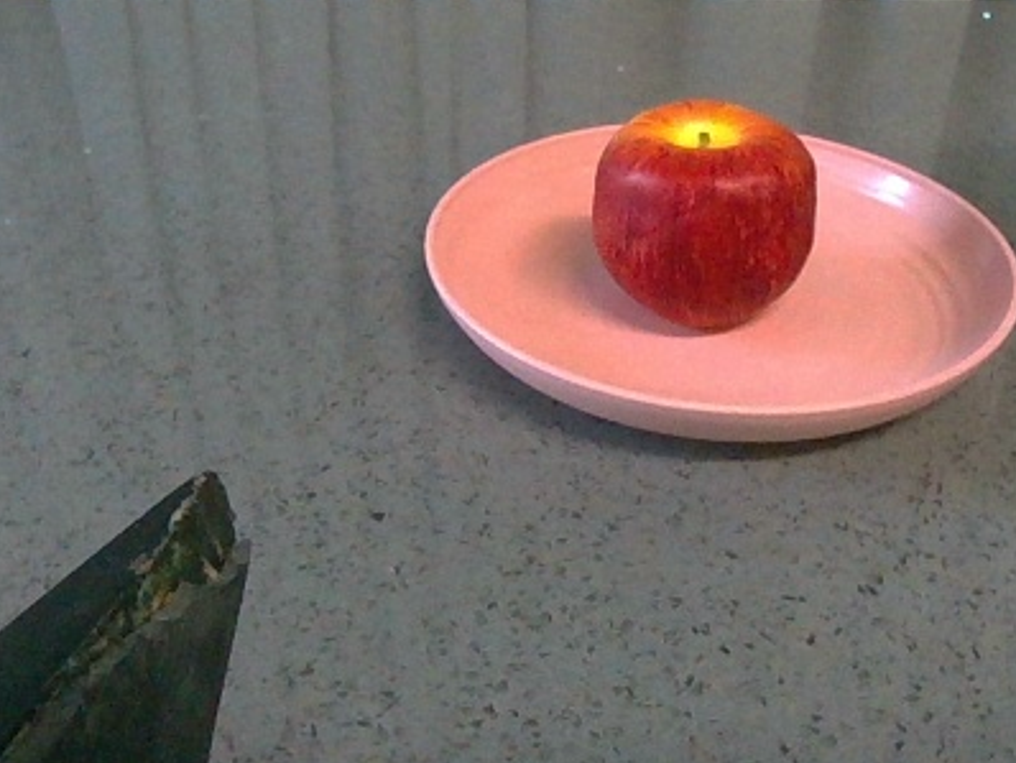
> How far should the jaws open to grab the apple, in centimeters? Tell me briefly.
Roughly 6.9 cm.
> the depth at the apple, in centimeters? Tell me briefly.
Maybe 29.8 cm.
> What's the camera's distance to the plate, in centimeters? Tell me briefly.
The camera is 33.0 cm from the plate.
